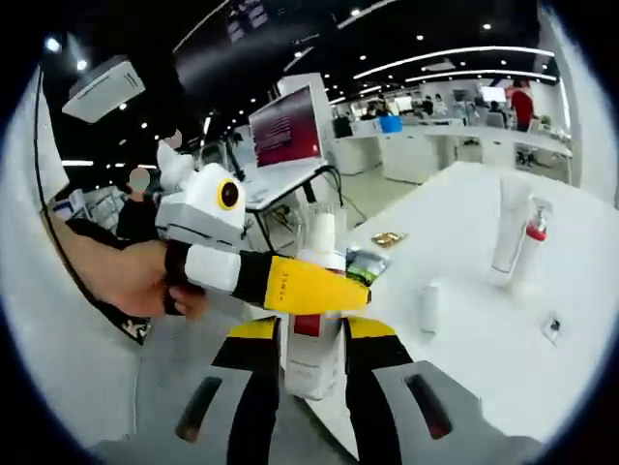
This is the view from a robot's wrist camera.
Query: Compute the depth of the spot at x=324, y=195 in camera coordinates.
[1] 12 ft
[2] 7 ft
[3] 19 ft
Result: [2]
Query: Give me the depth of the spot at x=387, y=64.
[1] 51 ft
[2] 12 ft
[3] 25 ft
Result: [2]
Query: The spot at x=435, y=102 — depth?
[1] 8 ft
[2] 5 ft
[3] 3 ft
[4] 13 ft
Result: [4]
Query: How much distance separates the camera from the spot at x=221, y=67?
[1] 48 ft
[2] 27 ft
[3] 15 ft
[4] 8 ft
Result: [4]
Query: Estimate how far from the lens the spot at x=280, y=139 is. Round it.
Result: 2 ft
